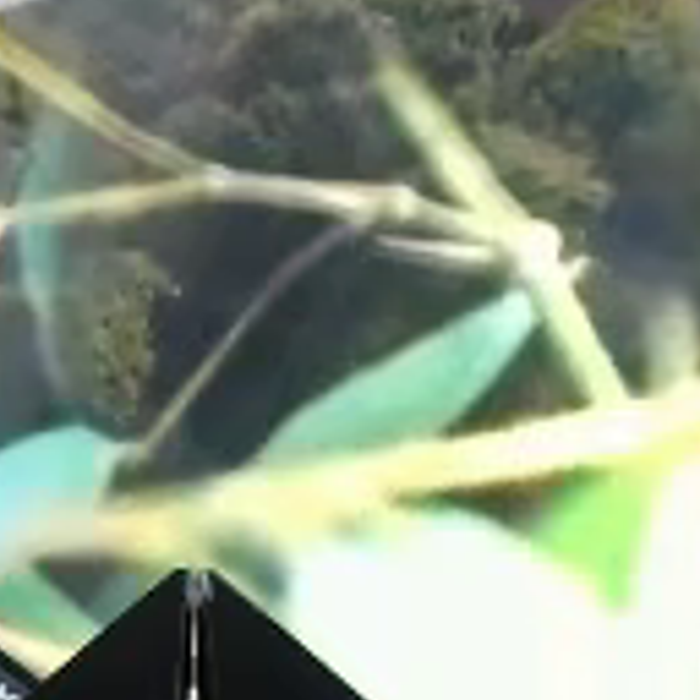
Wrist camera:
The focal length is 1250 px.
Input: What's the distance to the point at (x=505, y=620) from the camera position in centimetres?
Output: 33.3
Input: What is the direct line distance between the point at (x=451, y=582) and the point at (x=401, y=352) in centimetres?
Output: 6.4
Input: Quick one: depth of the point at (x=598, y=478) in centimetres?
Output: 33.3
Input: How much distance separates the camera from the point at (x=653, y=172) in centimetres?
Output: 34.1
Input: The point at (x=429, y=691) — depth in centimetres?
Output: 33.6
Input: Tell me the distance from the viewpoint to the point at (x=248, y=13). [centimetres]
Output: 38.2
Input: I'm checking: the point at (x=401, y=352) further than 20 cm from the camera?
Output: yep
